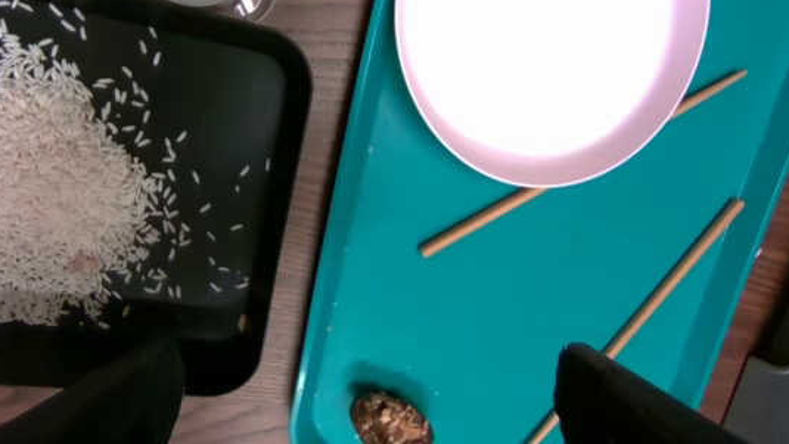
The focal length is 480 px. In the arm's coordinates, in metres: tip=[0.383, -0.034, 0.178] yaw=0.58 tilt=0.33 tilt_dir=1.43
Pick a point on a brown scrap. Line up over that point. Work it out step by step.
Brown scrap: at (390, 424)
Going straight down, the gripper lands at: (298, 183)
Offset right in the image ≈ 0.050 m
Offset up in the image ≈ -0.146 m
Image right, in the arm's axes = (cos(yaw), sin(yaw)) = (cos(0.58), sin(0.58)) = (0.836, 0.548)
Image up, in the arm's axes = (-sin(yaw), cos(yaw)) = (-0.548, 0.836)
Move = offset right · image right + offset up · image up = 0.050 · (0.836, 0.548) + (-0.146) · (-0.548, 0.836) = (0.122, -0.095) m
New position = tip + move = (0.383, -0.034) + (0.122, -0.095) = (0.505, -0.129) m
Distance to move = √(0.122² + (-0.095)²) = 0.155 m
Lined up to begin with (within 0.02 m)? 0.155 ≥ 0.02, so no
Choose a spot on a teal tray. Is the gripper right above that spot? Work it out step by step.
Teal tray: at (518, 292)
Going straight down, the gripper lands at: (298, 183)
Offset right in the image ≈ 0.142 m
Offset up in the image ≈ -0.079 m
Image right, in the arm's axes = (cos(yaw), sin(yaw)) = (cos(0.58), sin(0.58)) = (0.836, 0.548)
Image up, in the arm's axes = (-sin(yaw), cos(yaw)) = (-0.548, 0.836)
Move = offset right · image right + offset up · image up = 0.142 · (0.836, 0.548) + (-0.079) · (-0.548, 0.836) = (0.162, 0.012) m
New position = tip + move = (0.383, -0.034) + (0.162, 0.012) = (0.545, -0.022) m
Distance to move = √(0.162² + 0.012²) = 0.162 m
Lined up (within 0.02 m)? 0.162 ≥ 0.02, so no
